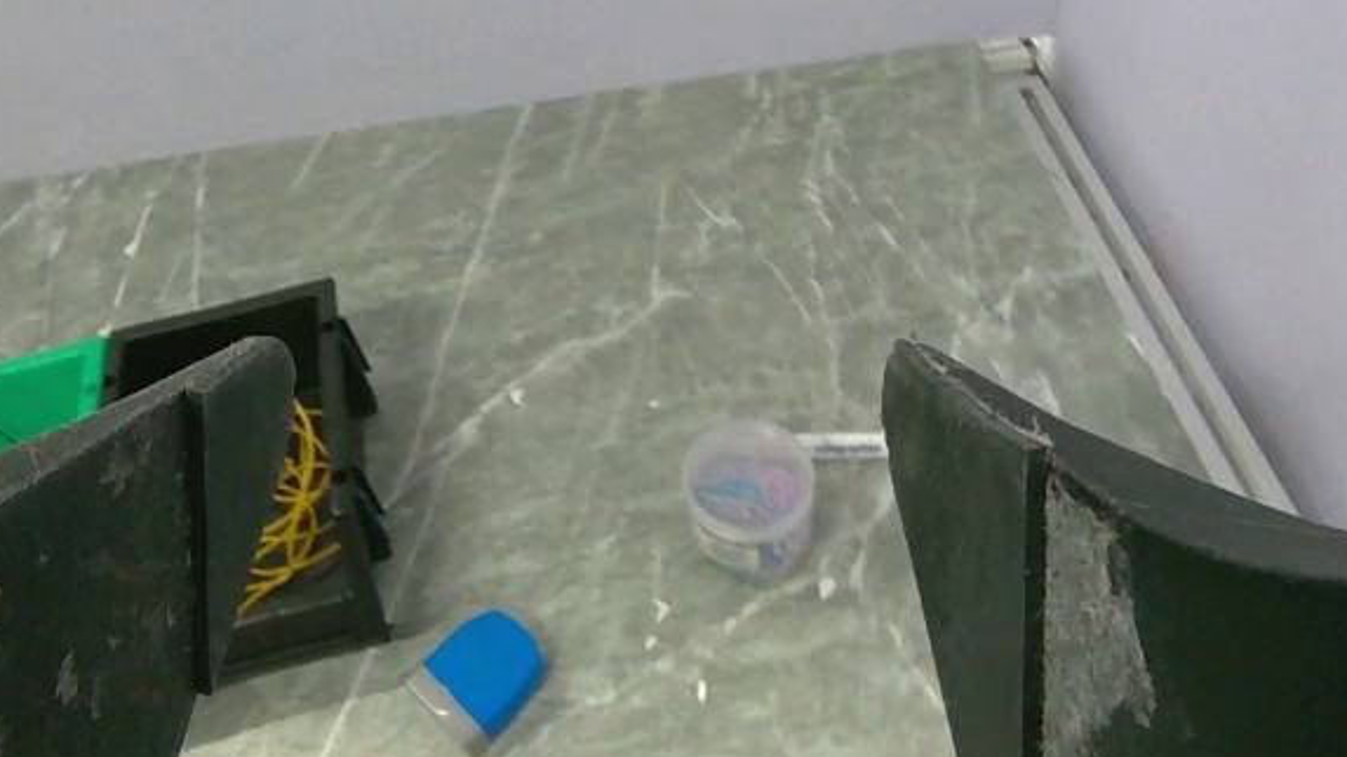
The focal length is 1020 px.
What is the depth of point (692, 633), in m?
0.470
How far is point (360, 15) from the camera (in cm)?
68.5
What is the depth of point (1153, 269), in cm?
58.7
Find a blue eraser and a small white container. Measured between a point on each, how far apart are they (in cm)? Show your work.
Blue eraser: at (476, 680), depth ≈ 44.4 cm
Small white container: at (746, 478), depth ≈ 46.6 cm
Offset in the image plane ≈ 14.7 cm
Depth offset = 46.6 − 44.4 = 2.2 cm
Distance = √(offset in the image plane² + depth offset²) = √(14.7² + 2.2²) = 14.9 cm
